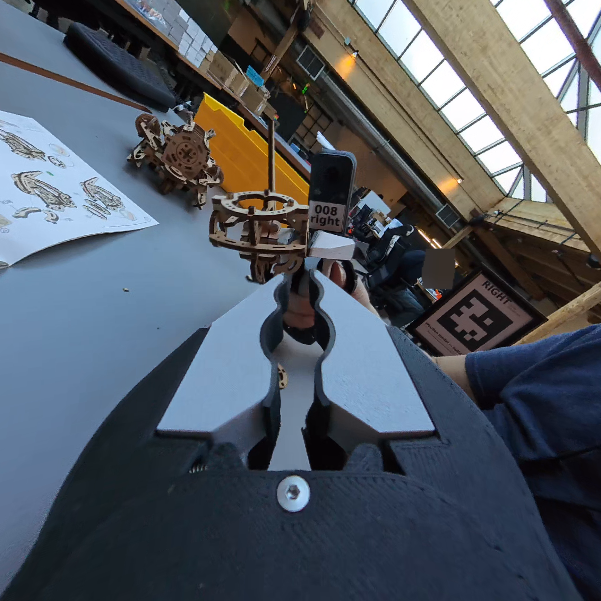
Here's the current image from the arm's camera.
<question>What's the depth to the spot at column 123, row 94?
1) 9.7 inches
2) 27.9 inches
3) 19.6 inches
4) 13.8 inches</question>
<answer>3</answer>
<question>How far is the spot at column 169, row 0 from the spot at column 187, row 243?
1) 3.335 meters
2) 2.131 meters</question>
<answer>1</answer>
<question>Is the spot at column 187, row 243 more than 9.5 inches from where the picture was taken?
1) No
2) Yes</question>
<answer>2</answer>
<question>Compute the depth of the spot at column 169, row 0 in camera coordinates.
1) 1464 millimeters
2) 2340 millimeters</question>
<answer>2</answer>
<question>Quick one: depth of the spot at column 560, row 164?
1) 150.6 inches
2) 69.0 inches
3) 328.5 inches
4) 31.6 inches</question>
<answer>1</answer>
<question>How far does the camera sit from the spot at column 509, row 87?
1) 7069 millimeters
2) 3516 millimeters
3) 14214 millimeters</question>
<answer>2</answer>
